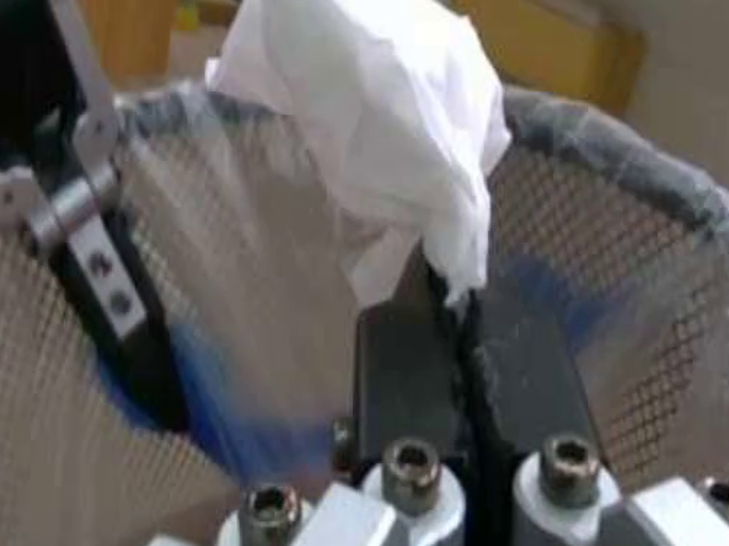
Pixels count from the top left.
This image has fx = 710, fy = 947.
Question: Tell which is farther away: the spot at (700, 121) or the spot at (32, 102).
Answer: spot at (700, 121)

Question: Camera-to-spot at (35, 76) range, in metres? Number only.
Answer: 0.179

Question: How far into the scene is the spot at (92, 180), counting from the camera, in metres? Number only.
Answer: 0.201

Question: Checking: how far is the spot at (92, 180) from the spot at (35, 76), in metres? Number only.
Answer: 0.029

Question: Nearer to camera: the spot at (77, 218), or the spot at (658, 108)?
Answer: spot at (77, 218)

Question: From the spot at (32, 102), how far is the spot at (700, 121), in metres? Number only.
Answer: 1.301

